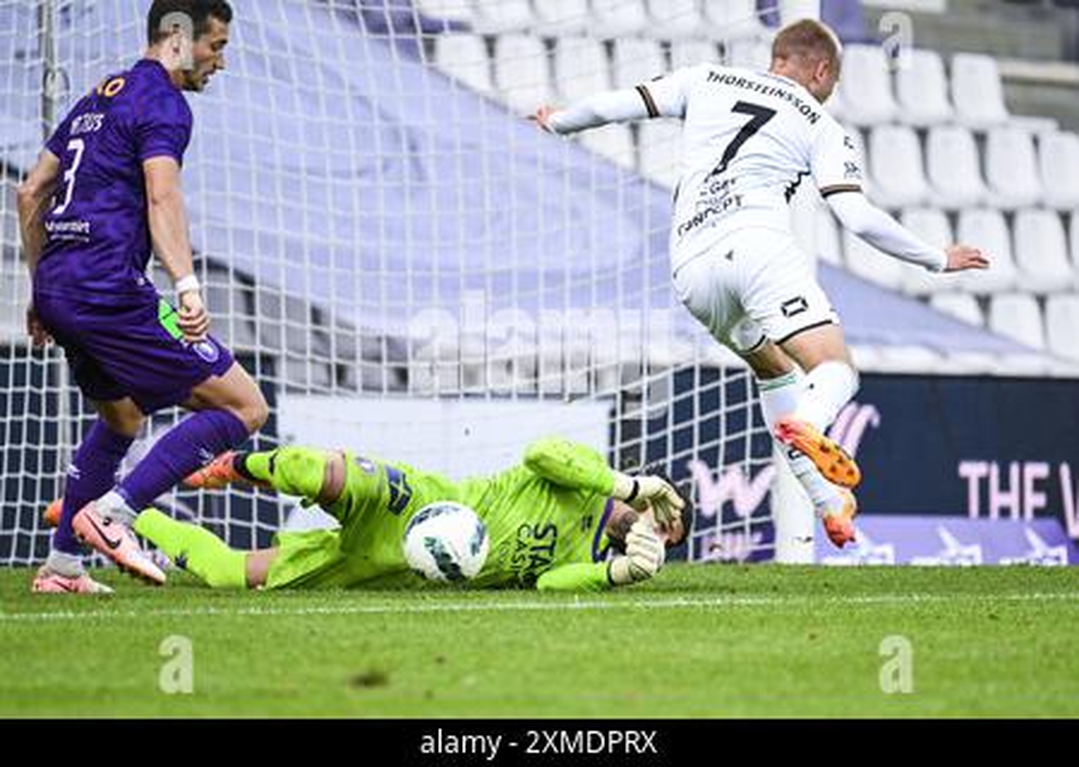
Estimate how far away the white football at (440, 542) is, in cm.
717.2
